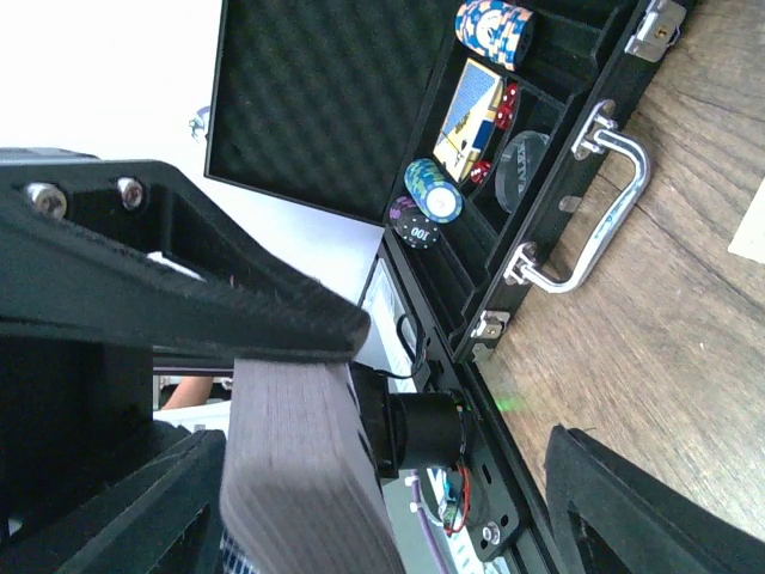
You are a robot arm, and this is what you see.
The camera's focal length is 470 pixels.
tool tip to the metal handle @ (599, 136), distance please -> Estimated at 24.1 cm.
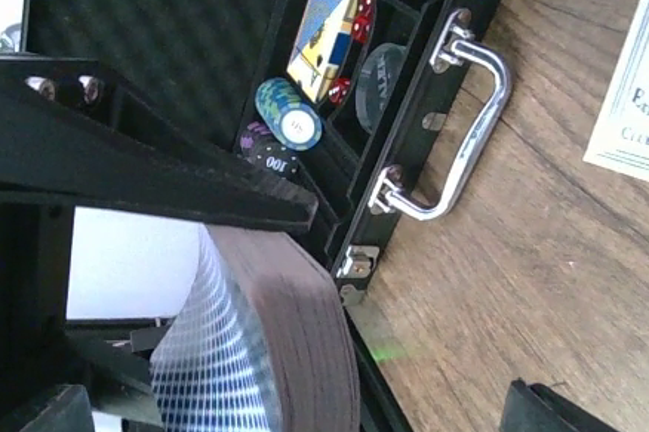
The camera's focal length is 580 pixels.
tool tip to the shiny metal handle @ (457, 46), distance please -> Estimated at 25.6 cm.
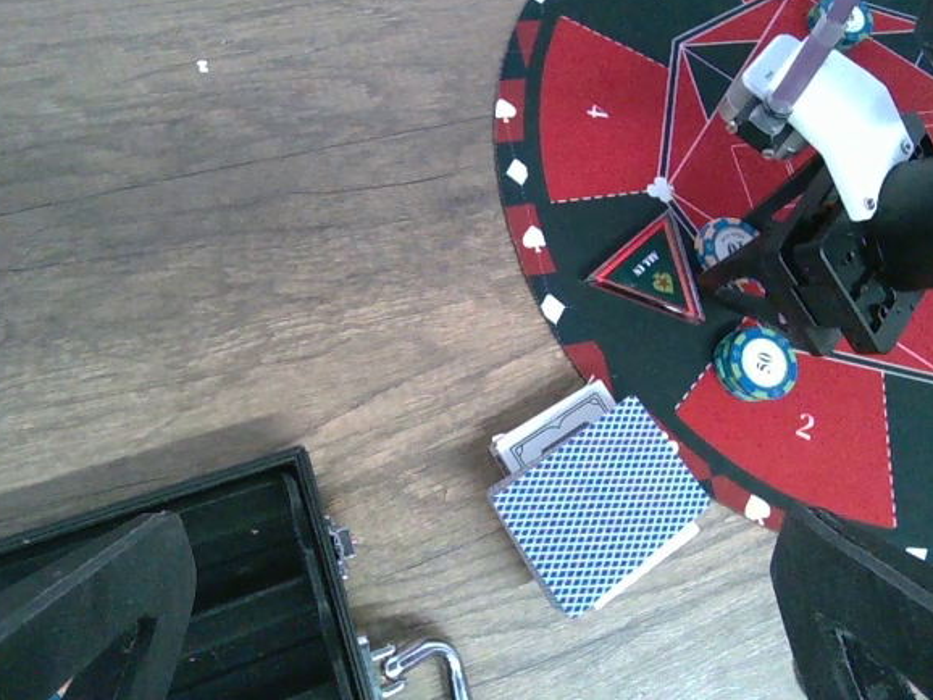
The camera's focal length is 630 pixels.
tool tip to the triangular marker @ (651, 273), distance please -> Estimated at 28.9 cm.
